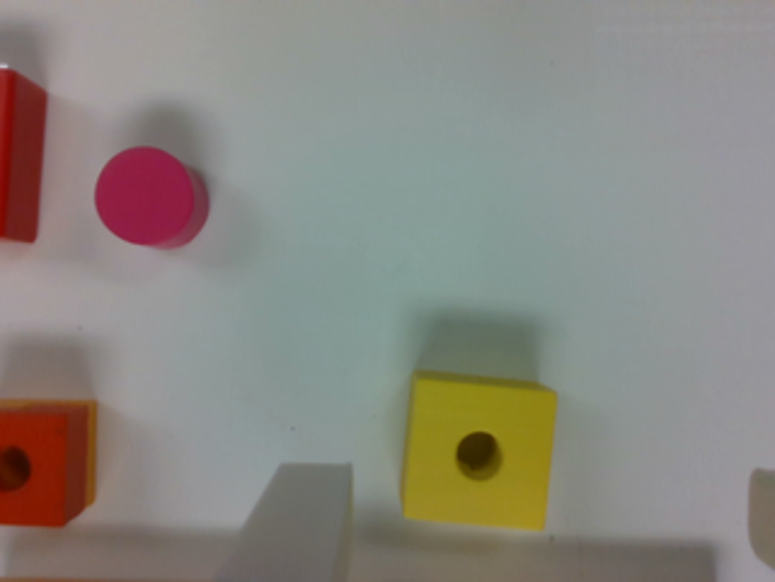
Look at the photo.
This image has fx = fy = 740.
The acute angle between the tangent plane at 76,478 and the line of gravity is 1 degree.
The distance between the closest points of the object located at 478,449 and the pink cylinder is 4 inches.
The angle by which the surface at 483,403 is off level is 1 degree.
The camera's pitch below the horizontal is 88 degrees.
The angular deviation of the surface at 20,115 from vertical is 6 degrees.
